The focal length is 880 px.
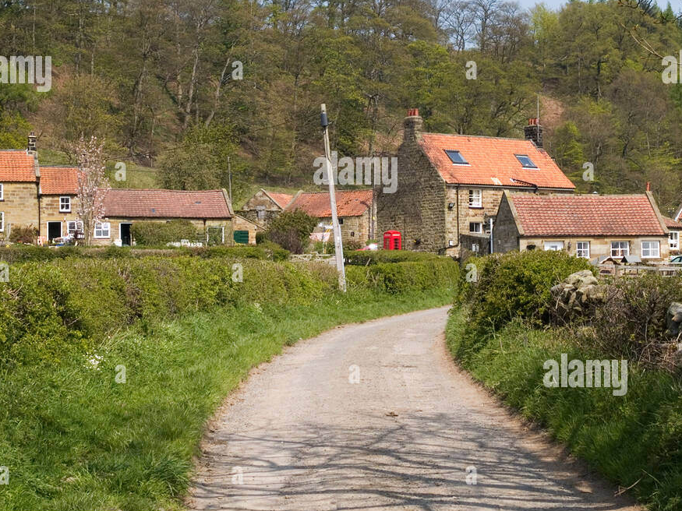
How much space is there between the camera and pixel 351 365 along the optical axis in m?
17.6

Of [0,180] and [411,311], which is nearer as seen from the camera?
[411,311]

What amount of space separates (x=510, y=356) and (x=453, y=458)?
215 inches

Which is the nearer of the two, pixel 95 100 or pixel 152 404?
pixel 152 404

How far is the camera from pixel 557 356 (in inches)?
500

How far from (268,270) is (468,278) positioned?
19.7 ft

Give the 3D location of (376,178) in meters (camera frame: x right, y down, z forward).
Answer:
(2.60, -5.57, 63.42)

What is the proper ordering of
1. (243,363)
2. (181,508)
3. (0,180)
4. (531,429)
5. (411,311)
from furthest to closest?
(0,180) > (411,311) > (243,363) > (531,429) > (181,508)

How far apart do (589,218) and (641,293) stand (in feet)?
117

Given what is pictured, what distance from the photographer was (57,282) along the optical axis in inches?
513

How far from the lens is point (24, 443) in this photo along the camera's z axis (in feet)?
28.2

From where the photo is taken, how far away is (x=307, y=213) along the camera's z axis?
6238 cm

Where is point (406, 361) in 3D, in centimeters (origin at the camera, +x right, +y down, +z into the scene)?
(138, 222, 1859)

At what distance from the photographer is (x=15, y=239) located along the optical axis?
57.9m

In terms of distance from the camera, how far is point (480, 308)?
1881 centimetres

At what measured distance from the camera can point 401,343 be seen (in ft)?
72.6

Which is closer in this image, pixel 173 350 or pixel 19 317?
pixel 19 317

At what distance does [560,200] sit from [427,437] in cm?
3837

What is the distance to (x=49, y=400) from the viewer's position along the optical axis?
990 centimetres

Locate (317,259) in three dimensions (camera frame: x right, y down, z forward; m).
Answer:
(-1.23, 0.18, 46.57)

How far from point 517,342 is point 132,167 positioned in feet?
223

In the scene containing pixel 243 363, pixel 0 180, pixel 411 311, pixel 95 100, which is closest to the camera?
pixel 243 363

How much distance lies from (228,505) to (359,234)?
57.9 m
